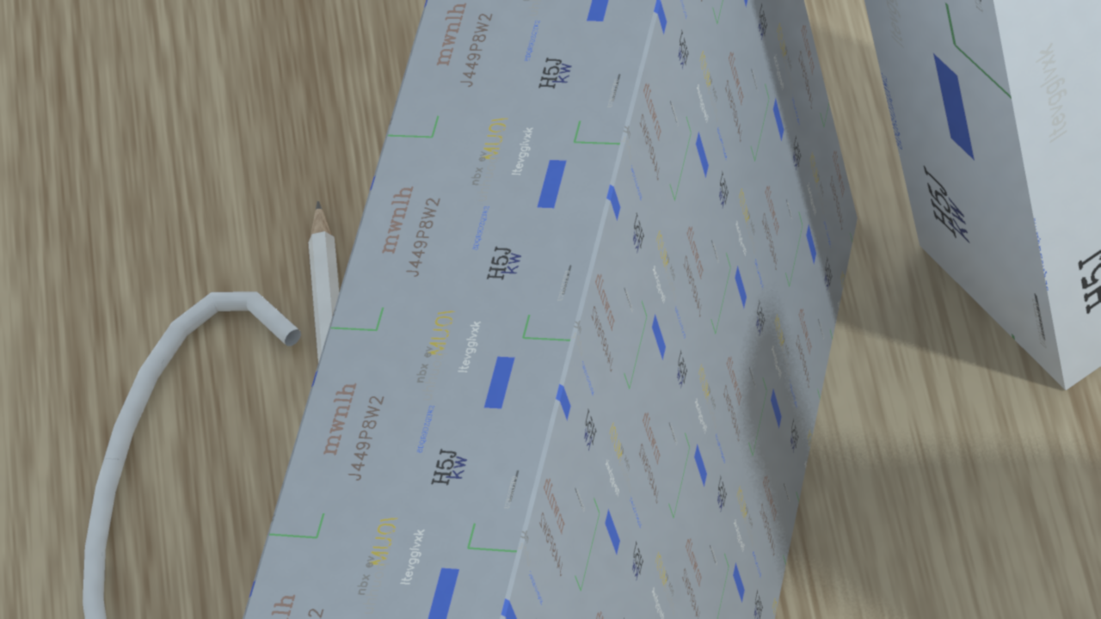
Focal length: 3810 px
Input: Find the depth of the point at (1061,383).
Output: 106.2 cm.
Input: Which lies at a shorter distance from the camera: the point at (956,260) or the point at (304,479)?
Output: The point at (304,479).
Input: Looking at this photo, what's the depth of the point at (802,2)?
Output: 103.6 cm.
